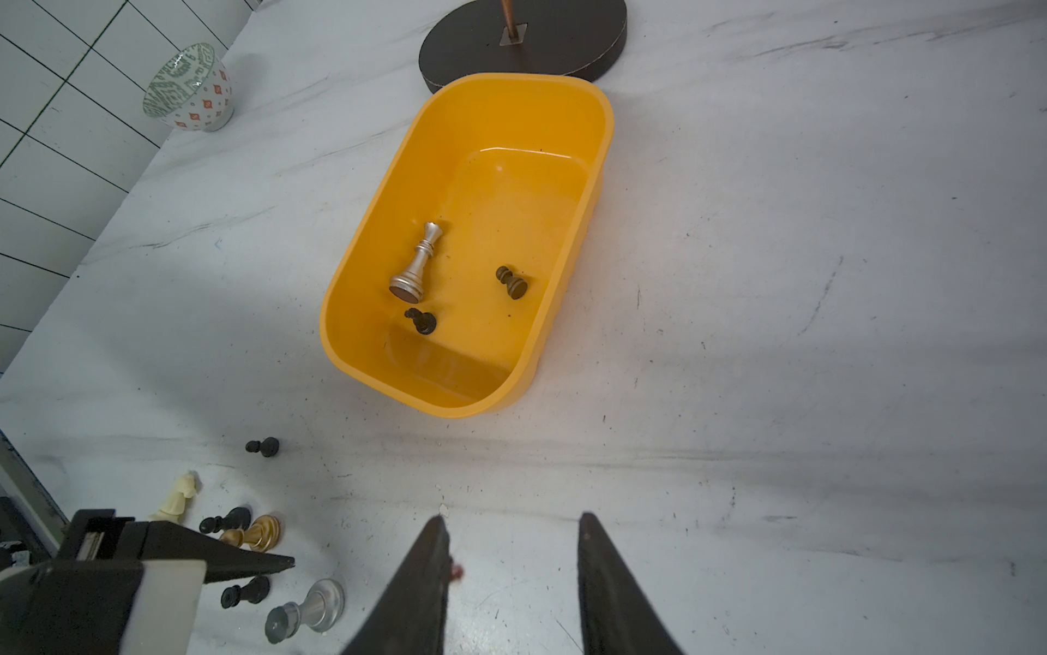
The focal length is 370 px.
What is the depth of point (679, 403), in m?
0.24
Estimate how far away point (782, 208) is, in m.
0.26
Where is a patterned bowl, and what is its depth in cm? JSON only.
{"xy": [202, 107], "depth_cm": 46.8}
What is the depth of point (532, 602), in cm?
22.7
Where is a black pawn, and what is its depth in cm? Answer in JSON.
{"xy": [252, 592], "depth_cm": 26.9}
